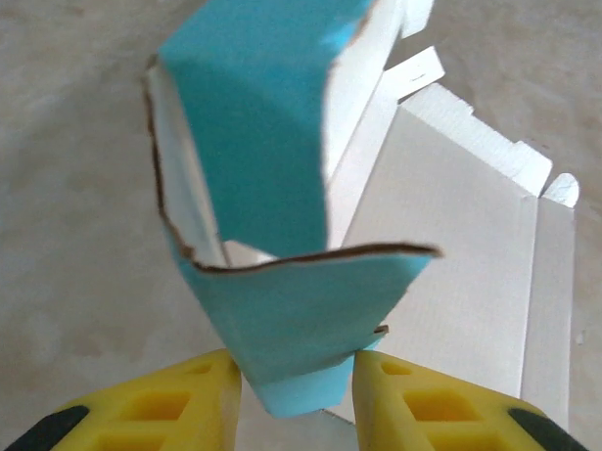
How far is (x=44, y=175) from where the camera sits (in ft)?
0.757

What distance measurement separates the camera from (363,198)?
26.4 cm

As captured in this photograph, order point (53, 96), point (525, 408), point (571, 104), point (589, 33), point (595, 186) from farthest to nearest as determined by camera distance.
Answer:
point (589, 33) → point (571, 104) → point (595, 186) → point (53, 96) → point (525, 408)

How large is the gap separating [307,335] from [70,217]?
0.671 feet

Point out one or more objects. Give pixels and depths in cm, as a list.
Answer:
- white panel [457,246]: 25.8 cm

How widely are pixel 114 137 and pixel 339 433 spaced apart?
22.6 centimetres

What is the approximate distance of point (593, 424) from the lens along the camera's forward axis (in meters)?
0.213

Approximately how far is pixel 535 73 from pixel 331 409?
37.0cm

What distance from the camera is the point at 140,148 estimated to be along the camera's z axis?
0.253m

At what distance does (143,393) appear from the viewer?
0.069 meters

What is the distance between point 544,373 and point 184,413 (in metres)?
0.234

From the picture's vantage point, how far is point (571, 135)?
0.337 meters

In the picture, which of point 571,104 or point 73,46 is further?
point 571,104

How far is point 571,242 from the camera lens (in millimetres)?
276

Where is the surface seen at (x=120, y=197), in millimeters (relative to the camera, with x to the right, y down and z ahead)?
(-110, -17, 232)

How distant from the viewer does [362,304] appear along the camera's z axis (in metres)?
0.062

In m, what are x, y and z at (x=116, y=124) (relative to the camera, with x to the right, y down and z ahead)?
(-0.125, -0.069, 0.259)

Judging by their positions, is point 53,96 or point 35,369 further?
point 53,96
